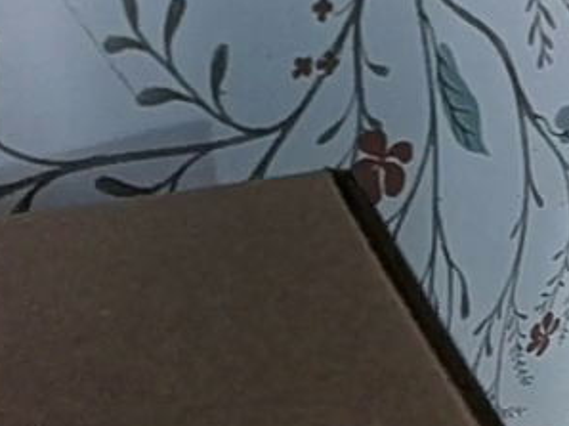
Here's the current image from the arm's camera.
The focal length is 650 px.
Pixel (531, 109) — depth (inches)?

approximately 5.5 in

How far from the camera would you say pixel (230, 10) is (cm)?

approximately 9.9 cm

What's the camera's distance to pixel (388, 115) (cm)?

approximately 12.1 cm

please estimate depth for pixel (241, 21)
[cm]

approximately 10.0 cm

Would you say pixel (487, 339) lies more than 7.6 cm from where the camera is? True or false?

true

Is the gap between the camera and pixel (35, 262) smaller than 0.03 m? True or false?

false

